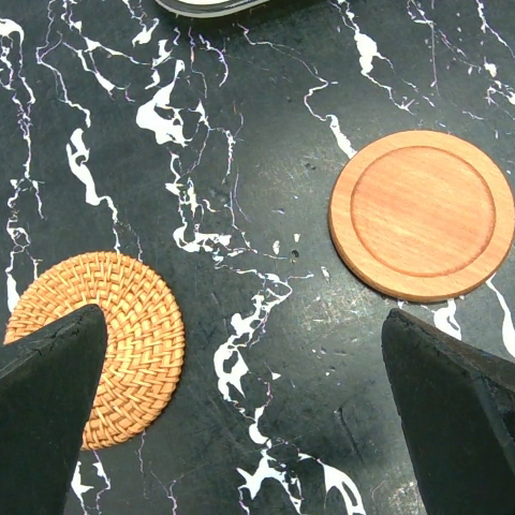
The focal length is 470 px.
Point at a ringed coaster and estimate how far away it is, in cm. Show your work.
Pixel: (421, 209)
Endpoints: (331, 203), (514, 229)
Size in the image = √((514 − 331)² + (229 − 203)²) = 185 px
Real size ≈ 8.8 cm
Depth = focal length × real size ÷ size in the image = 470 × 8.8 ÷ 185 = 22.4 cm
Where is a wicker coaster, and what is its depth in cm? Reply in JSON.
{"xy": [105, 279], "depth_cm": 24.2}
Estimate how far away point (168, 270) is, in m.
0.245
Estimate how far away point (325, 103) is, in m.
0.260
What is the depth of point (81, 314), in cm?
13.2
